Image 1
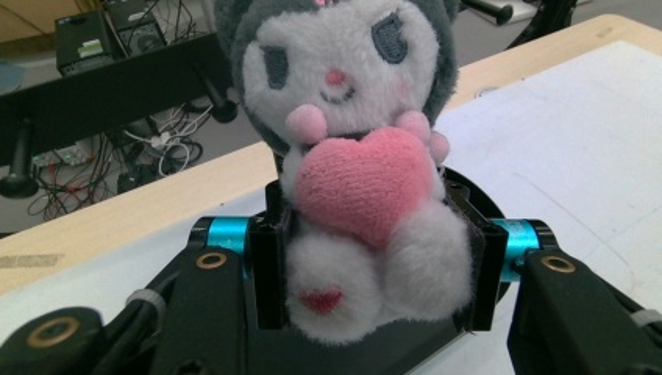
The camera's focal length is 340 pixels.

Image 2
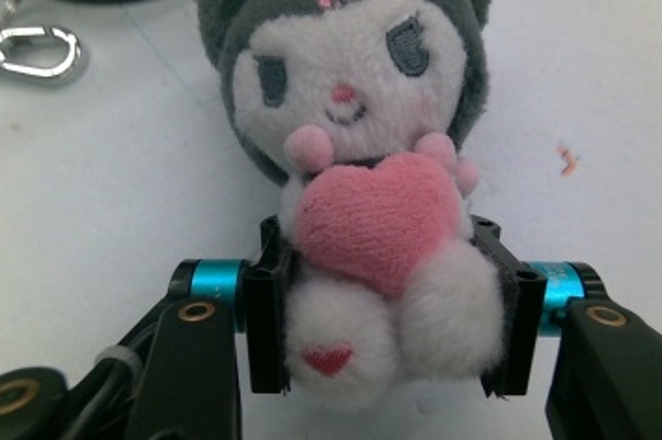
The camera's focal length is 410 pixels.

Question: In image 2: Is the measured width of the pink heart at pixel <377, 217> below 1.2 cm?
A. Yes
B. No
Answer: B.

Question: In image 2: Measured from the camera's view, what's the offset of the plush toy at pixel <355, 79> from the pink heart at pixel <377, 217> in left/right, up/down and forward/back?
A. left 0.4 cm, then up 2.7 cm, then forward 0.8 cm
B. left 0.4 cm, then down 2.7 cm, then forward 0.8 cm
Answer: A.

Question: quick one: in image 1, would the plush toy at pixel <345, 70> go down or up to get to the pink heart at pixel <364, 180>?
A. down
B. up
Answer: A.

